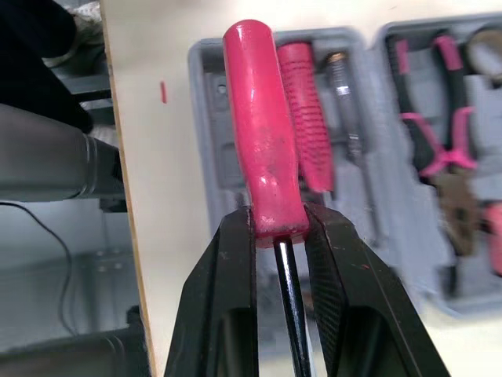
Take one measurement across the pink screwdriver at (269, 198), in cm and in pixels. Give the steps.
Real size ≈ 1.5 cm
Endpoints: (251, 202), (299, 194)
Apparent size = √((299 − 251)² + (202 − 194)²) = 49 px
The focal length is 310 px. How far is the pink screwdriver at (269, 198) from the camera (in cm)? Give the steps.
Depth = focal length × real size / apparent size = 310 × 1.5 / 49 = 9.5 cm
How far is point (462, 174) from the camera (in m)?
0.200
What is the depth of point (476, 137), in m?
0.207
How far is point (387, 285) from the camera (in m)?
0.063
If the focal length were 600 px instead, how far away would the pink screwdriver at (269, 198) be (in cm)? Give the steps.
Depth = focal length × real size / apparent size = 600 × 1.5 / 49 = 18.4 cm
